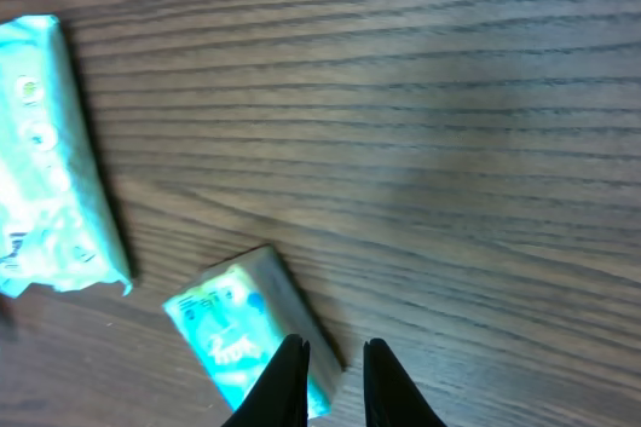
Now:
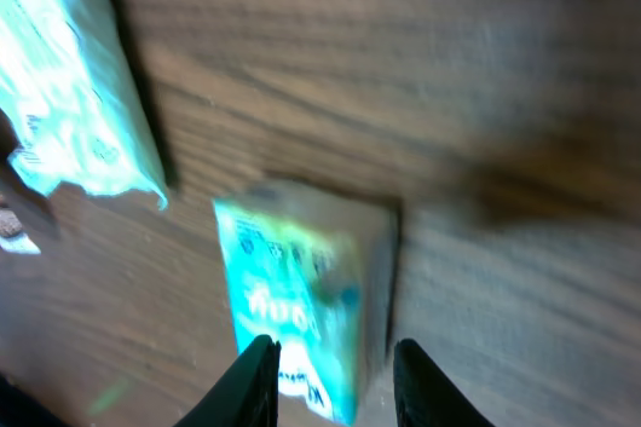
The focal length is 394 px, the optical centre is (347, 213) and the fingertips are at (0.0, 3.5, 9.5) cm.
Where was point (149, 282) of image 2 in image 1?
[107, 364]
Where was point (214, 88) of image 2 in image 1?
[168, 203]
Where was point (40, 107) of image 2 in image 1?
[27, 226]
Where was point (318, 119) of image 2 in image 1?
[243, 218]
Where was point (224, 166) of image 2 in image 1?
[177, 256]
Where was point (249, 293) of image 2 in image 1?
[210, 349]
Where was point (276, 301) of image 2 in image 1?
[229, 343]
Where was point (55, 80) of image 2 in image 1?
[46, 207]
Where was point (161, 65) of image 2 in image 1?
[129, 191]
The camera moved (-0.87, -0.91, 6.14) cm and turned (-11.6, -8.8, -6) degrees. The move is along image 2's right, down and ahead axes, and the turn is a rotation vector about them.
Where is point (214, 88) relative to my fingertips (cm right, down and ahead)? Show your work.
In image 1: (168, 203)
Lens distortion: small
With the camera's turn undone = (168, 203) rotated by (11.6, 8.8, 6) degrees = (239, 109)
Parallax in x = 239 − 214 = 25 px
Pixels from centre = 239 − 347 = -108 px
Depth = (focal length × move right − pixels from centre × move ahead) / parallax = (394 × (-0.87) − (-108) × 6.14) / 25 = (-342.78 − (-663.12)) / 25 = 320.34 / 25 = 12.8 cm
Right of the camera = (x − centre x) × depth / focal length = (214 − 347) × 12.8 / 394 = -4.3 cm
Down from the camera = (y − centre y) × depth / focal length = (88 − 213) × 12.8 / 394 = -4.1 cm
From the fingertips = (right, down, depth) − fingertips = (-4.3, -4.1, 12.8) − (0.0, 3.5, 9.5) = (-4.3, -7.6, 3.3) cm
If I closed now, would that point be between the fingertips? no
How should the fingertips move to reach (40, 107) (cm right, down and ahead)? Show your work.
In image 1: (27, 226)
Lens distortion: small
With the camera's turn undone = (27, 226) rotated by (11.6, 8.8, 6) degrees = (116, 120)
Parallax in x = 116 − 40 = 76 px
Pixels from centre = 116 − 347 = -231 px
Depth = (focal length × move right − pixels from centre × move ahead) / parallax = (394 × (-0.87) − (-231) × 6.14) / 76 = (-342.78 − (-1418.34)) / 76 = 1075.56 / 76 = 14.2 cm
Right of the camera ≈ -11.2 cm
Down from the camera ≈ -3.9 cm
From the fingertips = (right, down, depth) − fingertips = (-11.2, -3.9, 14.2) − (0.0, 3.5, 9.5) = (-11.2, -7.4, 4.7) cm
If I closed now, would that point be between the fingertips? no
